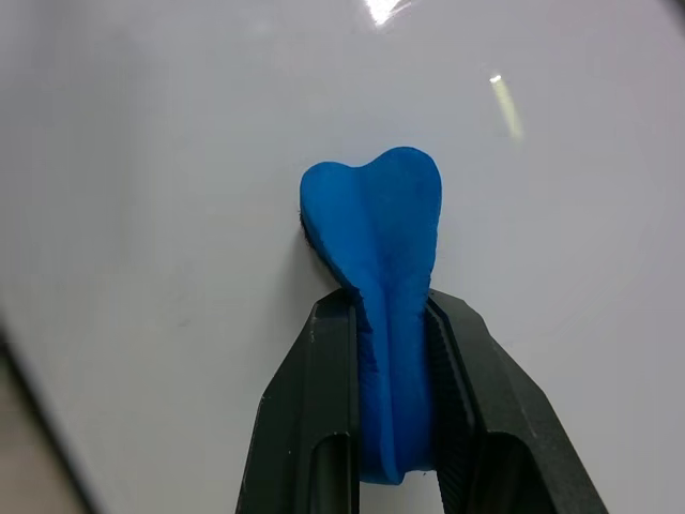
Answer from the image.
The eraser at pixel (379, 245) lies at a distance from the spot at pixel (535, 387) of about 4.3 cm.
The spot at pixel (402, 170) lies at a distance from the spot at pixel (199, 247) of about 5.9 cm.
The spot at pixel (392, 248) lies at a distance from the spot at pixel (390, 200) of about 1.3 cm.
